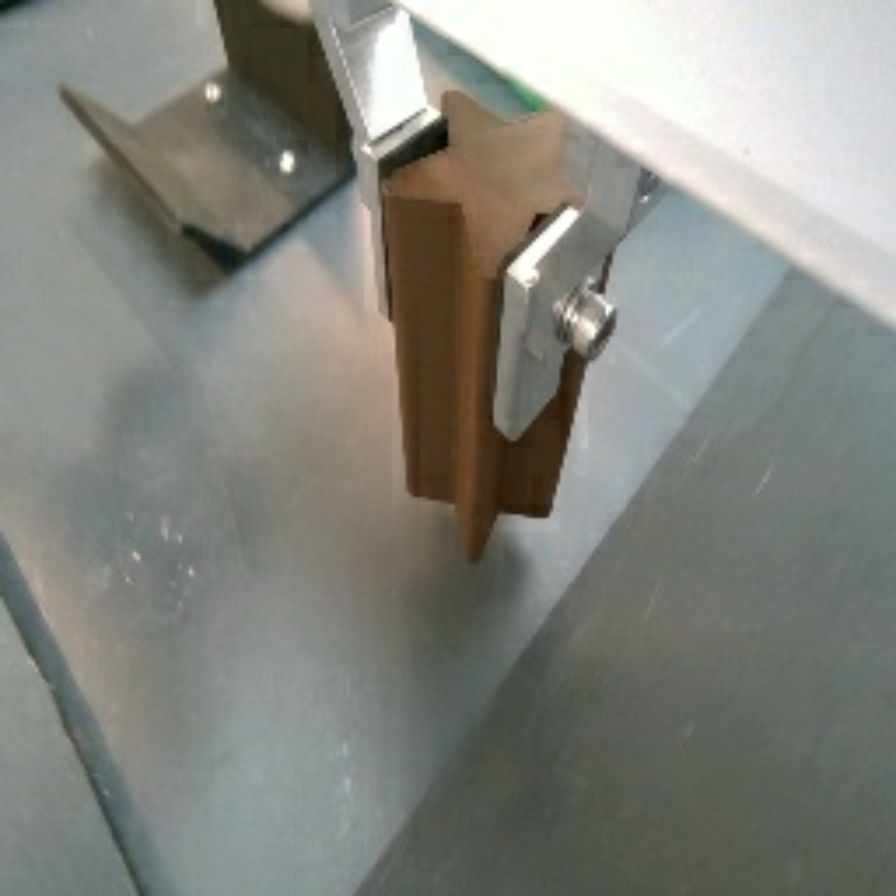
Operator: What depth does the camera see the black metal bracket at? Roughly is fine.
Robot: 0.32 metres
